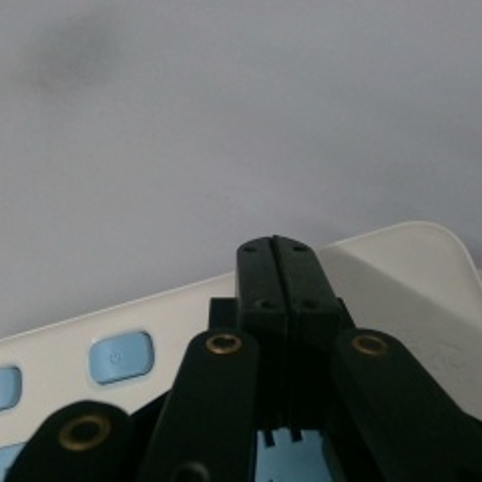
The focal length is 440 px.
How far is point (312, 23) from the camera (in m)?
0.18
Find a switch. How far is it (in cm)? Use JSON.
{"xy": [121, 354], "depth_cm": 11.9}
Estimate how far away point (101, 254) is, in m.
0.17
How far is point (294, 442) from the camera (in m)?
0.08
